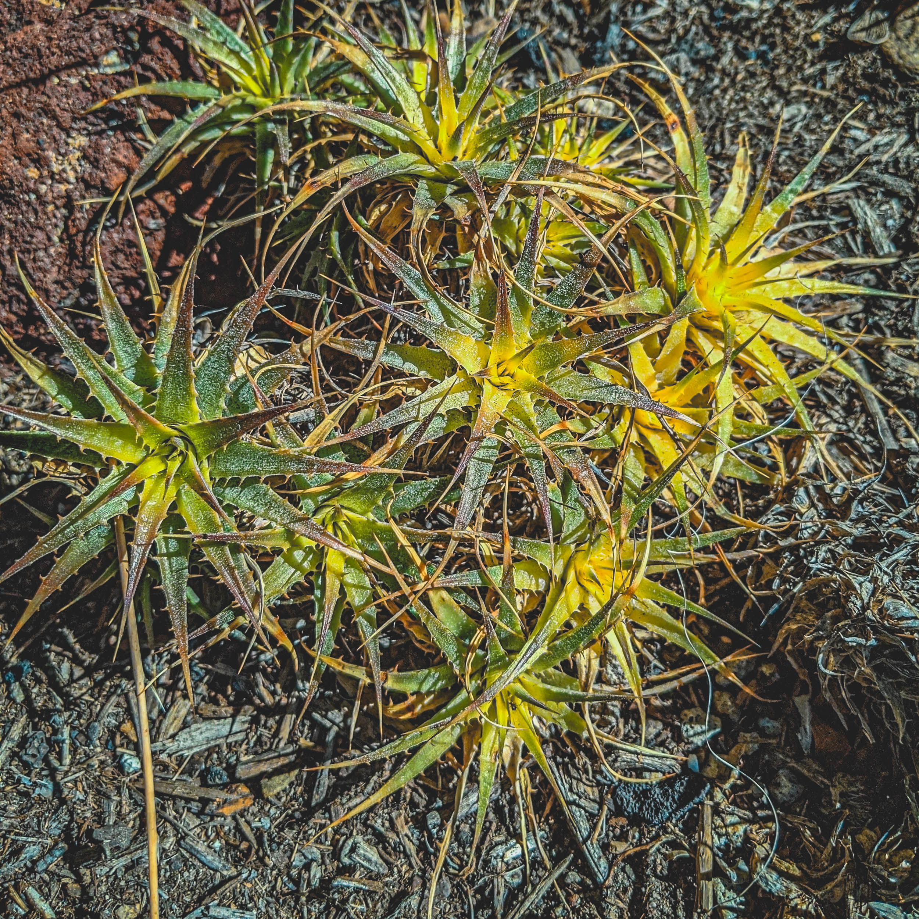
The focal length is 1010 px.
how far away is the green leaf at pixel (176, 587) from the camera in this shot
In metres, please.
0.435 meters

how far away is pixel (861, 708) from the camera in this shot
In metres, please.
0.525 meters

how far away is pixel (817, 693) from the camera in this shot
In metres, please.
0.543 meters

